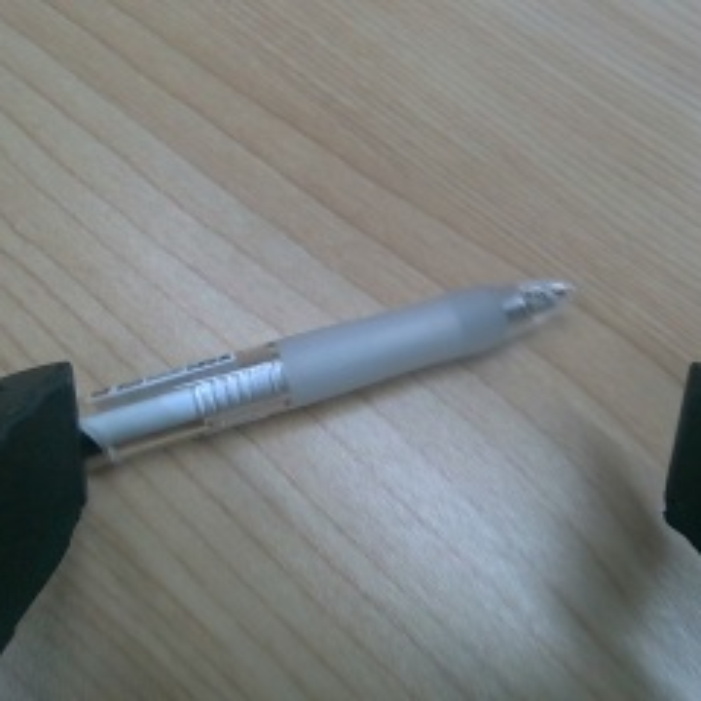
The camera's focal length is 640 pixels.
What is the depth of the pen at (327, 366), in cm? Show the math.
Real size ~ 1.1 cm
Edge pixels: (317, 330), (336, 395)
Size in the image = sqrt((336 - 317)**2 + (395 - 330)**2) = 68 px
Depth = focal length * real size / size in the image = 640 * 1.1 / 68 = 10.4 cm
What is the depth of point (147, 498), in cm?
10.3
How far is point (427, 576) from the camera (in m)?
0.099
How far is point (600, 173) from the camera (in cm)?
13.1
